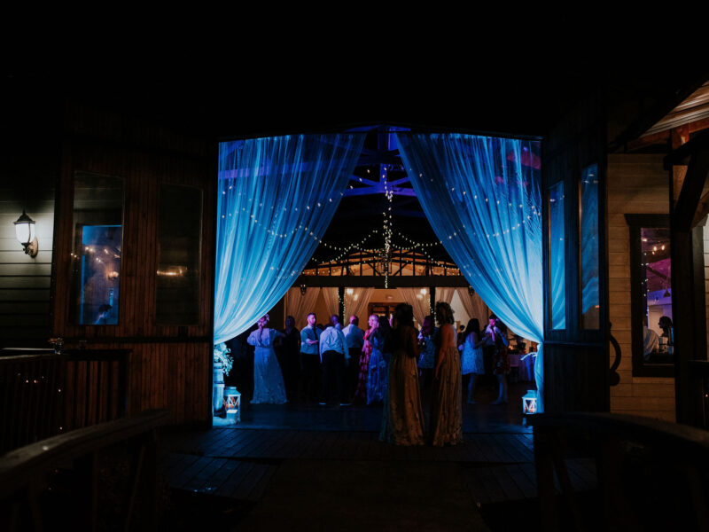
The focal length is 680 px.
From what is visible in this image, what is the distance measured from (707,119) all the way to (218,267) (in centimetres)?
574

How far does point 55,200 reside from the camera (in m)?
7.68

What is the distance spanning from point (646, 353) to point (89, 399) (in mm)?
6678

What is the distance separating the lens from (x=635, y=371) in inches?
334

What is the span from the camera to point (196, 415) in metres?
8.41

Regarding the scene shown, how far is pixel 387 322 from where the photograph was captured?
11820mm

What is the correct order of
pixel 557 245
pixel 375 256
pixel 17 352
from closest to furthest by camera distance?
pixel 17 352, pixel 557 245, pixel 375 256

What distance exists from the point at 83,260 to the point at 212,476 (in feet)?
11.1

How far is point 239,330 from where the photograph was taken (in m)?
8.69

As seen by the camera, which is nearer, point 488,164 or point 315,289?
point 488,164

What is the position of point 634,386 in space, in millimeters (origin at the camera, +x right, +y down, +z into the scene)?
(3497, 1497, 8484)

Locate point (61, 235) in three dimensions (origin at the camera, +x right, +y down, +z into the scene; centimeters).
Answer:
(-331, -35, 769)

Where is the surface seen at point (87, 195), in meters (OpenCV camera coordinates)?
(-3.14, -0.83, 7.99)

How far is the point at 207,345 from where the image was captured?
28.0 feet

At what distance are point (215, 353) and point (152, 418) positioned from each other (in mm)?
6413

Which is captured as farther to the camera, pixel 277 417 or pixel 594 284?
pixel 277 417

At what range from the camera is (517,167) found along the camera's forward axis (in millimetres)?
8781

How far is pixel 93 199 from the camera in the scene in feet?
26.3

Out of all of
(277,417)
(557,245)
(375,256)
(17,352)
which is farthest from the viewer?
(375,256)

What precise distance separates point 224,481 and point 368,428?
316 centimetres

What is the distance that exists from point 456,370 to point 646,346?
270cm

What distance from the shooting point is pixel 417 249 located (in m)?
23.0

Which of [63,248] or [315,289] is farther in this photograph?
[315,289]
